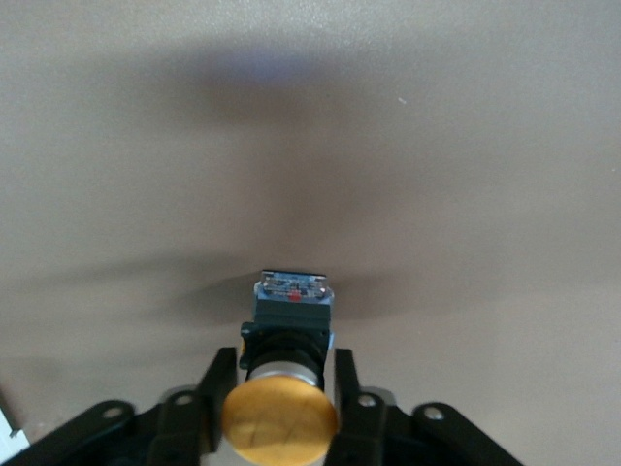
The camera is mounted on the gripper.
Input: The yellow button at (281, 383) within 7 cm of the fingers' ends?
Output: Yep.
